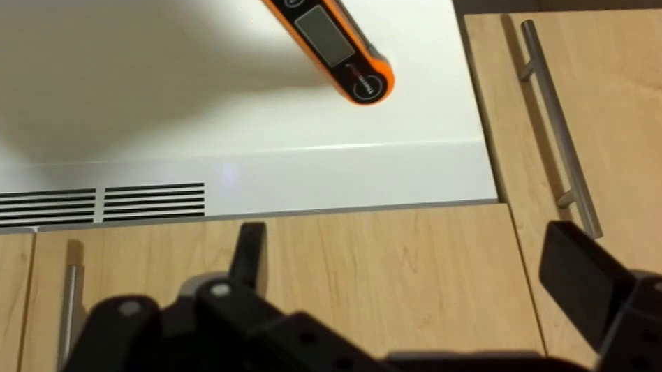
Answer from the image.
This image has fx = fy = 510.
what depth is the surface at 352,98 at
15.2 inches
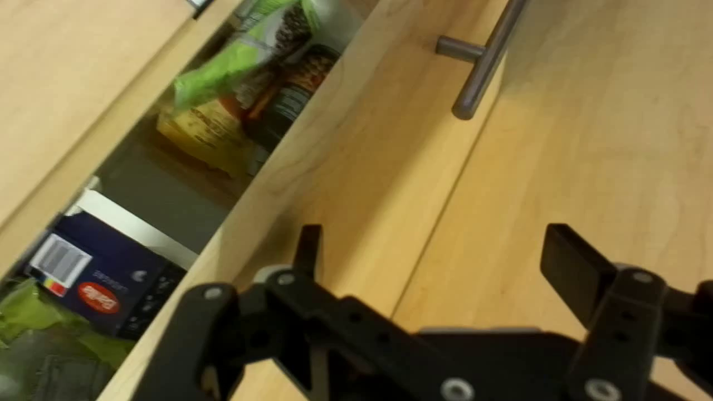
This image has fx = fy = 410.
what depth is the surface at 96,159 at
11.6 inches
